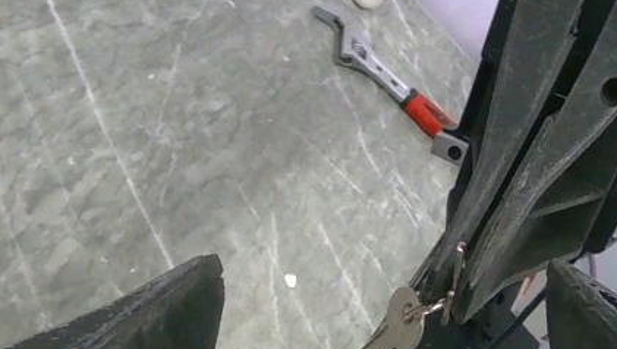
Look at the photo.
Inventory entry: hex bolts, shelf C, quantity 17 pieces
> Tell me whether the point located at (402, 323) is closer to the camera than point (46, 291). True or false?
True
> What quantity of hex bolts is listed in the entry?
17 pieces
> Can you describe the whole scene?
An adjustable wrench with a red and grey handle lies on a grey, marble-patterned surface with pale streaks. Dark, worn-looking parts fill the right side and the lower left corner, and a small metal piece with a ring hangs near the bottom. A pale purplish area is visible in the upper right.
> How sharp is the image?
Somewhat soft and grainy
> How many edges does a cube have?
Twelve
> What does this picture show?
A close view from a gripper shows a grey marbled surface with a hand tool lying on it and dark, ridged parts in the foreground.
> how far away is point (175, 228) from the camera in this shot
0.433 m, roughly.
